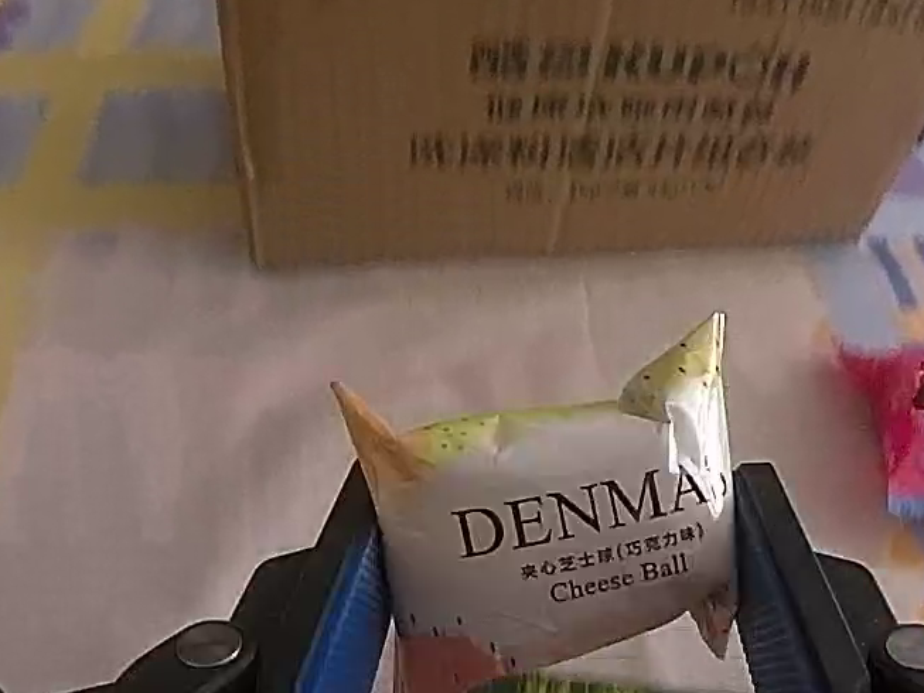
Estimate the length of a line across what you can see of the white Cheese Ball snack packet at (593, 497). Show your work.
True size ~ 4.5 cm
Endpoints: (381, 539), (732, 471)
Size in the image = sqrt((732 - 381)**2 + (539 - 471)**2) = 358 px
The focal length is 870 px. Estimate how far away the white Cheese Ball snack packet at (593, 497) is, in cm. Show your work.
Depth = focal length * true size / size in the image = 870 * 4.5 / 358 = 10.9 cm
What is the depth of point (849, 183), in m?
0.302
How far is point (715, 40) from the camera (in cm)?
24.0
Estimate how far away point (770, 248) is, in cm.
32.5
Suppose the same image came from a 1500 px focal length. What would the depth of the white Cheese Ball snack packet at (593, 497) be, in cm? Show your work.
Depth = focal length * true size / size in the image = 1500 * 4.5 / 358 = 18.9 cm
